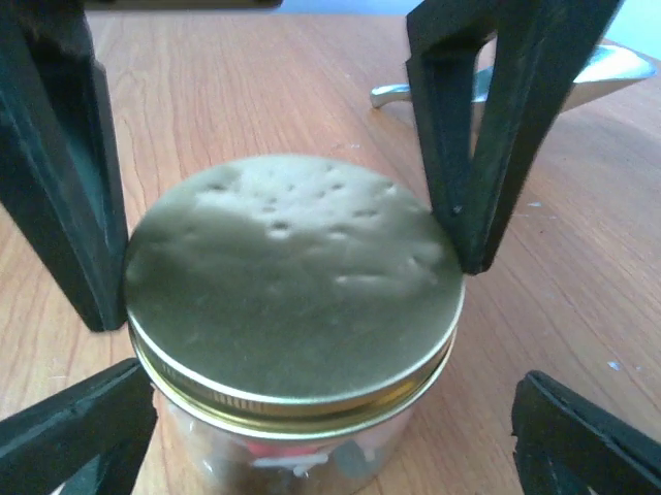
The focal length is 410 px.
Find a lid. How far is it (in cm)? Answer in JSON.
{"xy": [294, 283], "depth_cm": 9.0}
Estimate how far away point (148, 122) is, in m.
0.281
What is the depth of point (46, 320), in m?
0.156
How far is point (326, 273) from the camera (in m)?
0.093
